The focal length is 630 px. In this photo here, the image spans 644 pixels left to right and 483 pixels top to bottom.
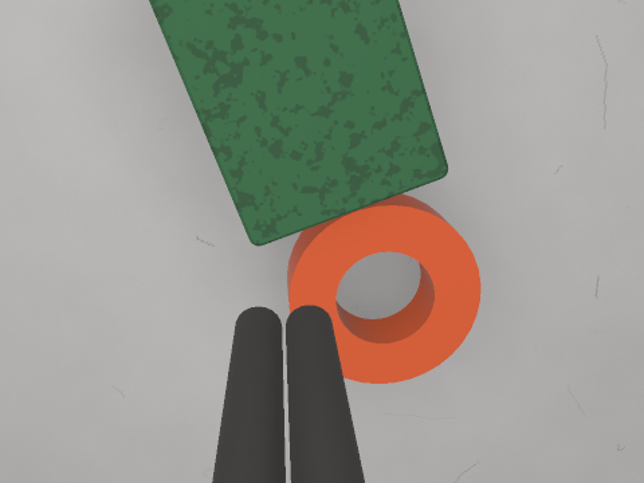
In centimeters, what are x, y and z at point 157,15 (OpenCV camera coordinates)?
(-4.3, -6.0, 16.5)

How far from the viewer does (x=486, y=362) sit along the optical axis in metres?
0.236

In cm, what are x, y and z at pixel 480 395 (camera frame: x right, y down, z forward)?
(6.0, 5.8, 24.1)

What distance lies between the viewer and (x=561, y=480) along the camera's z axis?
0.840 ft

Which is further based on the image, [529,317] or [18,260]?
[529,317]

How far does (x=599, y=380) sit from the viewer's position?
0.243 m

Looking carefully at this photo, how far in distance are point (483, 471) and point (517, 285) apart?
79mm

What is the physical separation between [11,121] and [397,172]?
0.122m

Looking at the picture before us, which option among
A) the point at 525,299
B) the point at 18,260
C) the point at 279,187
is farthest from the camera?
the point at 525,299

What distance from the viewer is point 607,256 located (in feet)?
0.746

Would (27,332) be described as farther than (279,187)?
Yes

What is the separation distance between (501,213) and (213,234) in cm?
9.8

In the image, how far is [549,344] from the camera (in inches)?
9.30

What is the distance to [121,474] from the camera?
0.780 feet

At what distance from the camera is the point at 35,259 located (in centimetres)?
20.9

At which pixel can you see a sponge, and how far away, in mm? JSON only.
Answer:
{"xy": [305, 105], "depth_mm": 175}

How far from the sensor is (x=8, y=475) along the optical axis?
23.4 cm

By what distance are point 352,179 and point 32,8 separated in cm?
10.9
